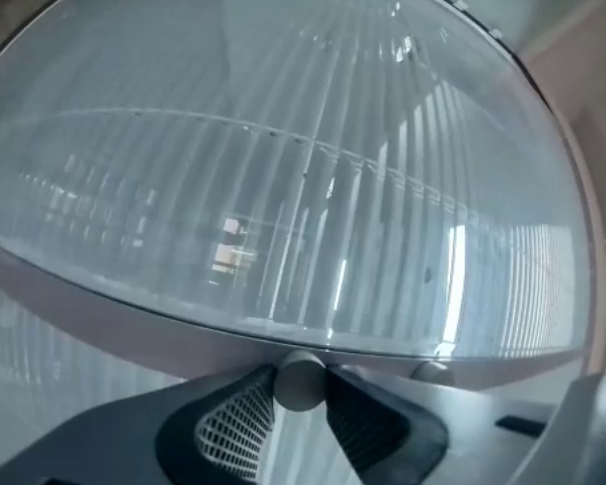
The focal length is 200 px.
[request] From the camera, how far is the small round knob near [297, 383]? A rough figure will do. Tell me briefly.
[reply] Maybe 9 centimeters.
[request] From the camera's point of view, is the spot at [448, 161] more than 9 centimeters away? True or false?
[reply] true
